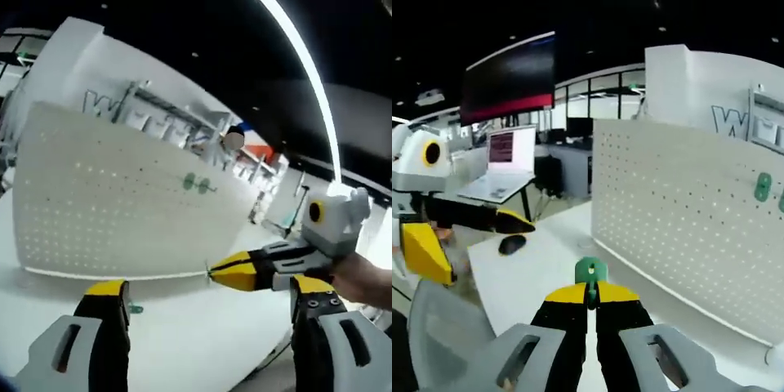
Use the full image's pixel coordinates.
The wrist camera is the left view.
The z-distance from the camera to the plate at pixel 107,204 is 13 in.
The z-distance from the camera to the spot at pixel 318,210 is 6 in.
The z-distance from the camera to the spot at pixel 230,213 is 23 in.
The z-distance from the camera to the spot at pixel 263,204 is 187 in.
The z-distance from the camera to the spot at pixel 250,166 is 151 in.
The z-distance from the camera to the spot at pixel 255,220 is 87 in.
